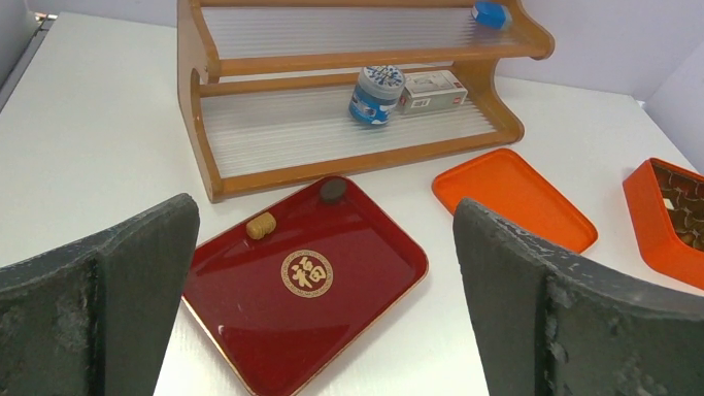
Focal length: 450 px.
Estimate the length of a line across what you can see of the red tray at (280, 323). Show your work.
Actual span ≈ 23.8 cm
Edge pixels: (217, 347), (375, 204)
Span in pixels = sqrt((375 - 217)^2 + (347 - 204)^2) = 213 px
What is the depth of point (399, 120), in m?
0.689
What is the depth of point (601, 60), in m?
0.877
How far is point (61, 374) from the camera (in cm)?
7.7
